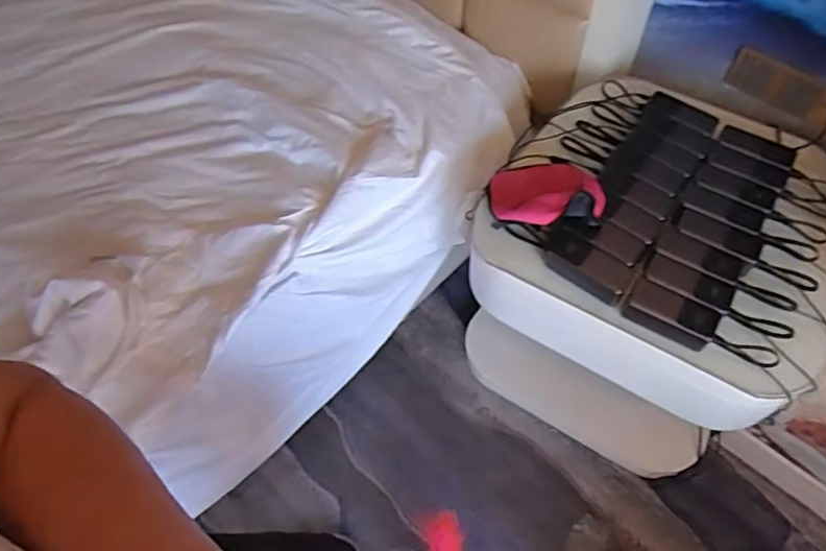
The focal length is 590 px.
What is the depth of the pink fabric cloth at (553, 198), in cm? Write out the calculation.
Opposite edges: (488, 202), (603, 190)
Real size ≈ 18.7 cm
Size in pixels = √((603 − 488)² + (202 − 190)²) = 116 px
Depth = focal length × real size / size in pixels = 590 × 18.7 / 116 = 95.1 cm
